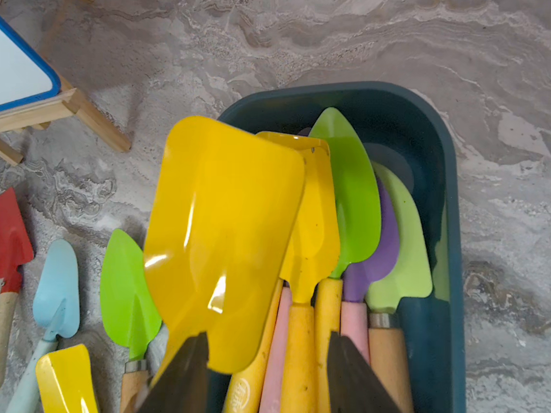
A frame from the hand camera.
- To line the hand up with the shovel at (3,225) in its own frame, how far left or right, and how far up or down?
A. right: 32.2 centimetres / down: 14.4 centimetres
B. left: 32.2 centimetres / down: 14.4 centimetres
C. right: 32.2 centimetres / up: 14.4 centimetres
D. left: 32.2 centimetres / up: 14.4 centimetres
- B
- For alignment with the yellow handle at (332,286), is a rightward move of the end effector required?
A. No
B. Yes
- B
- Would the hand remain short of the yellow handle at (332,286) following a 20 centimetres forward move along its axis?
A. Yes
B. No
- B
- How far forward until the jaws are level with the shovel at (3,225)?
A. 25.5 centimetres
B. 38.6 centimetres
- A
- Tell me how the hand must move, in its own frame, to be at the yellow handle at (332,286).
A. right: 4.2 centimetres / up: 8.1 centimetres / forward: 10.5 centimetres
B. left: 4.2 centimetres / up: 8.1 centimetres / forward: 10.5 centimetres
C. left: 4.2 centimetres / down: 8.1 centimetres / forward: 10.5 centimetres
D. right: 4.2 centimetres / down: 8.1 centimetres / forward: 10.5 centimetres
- D
